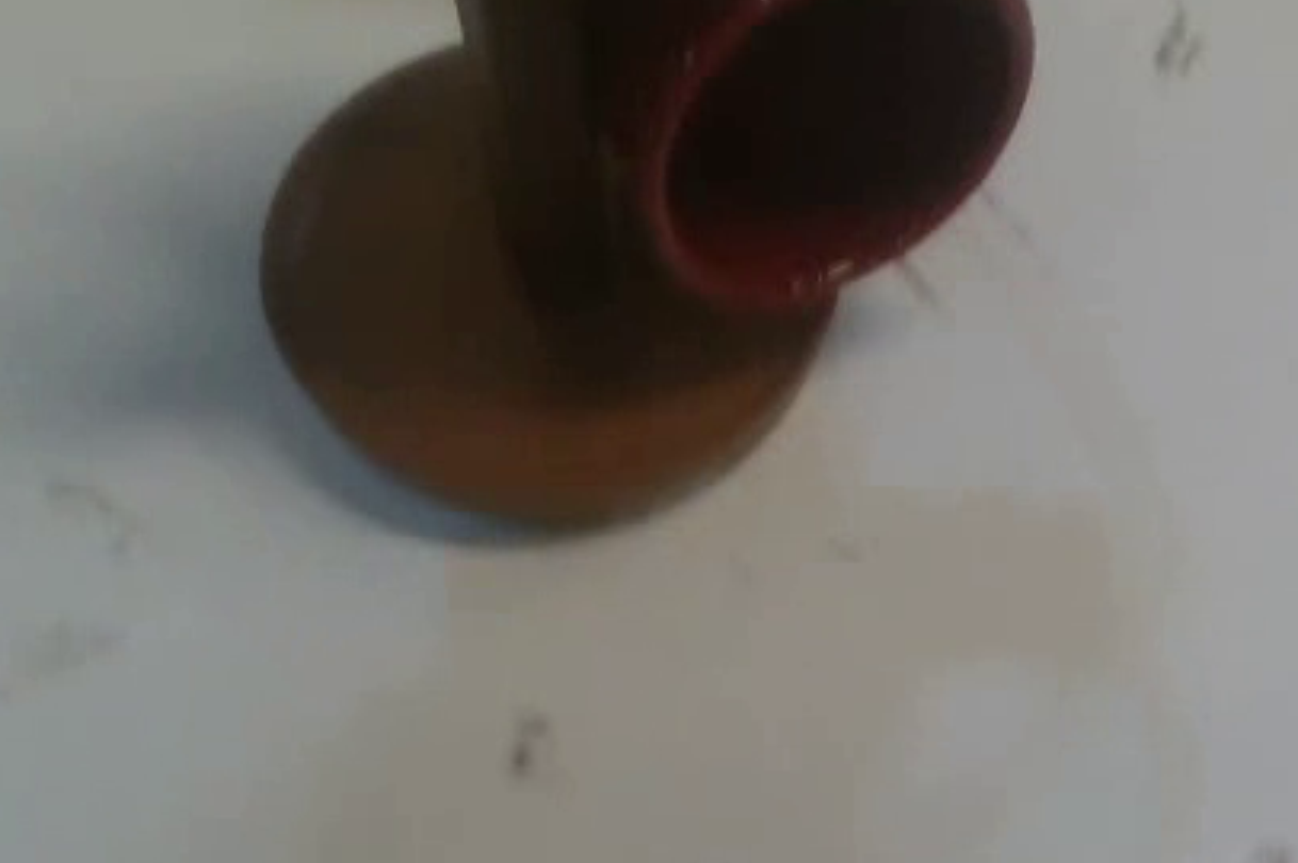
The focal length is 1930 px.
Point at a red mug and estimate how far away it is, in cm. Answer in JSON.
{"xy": [663, 43], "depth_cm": 40.9}
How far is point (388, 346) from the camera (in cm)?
48.7
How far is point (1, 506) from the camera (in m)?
0.489
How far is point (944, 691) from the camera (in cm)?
46.9
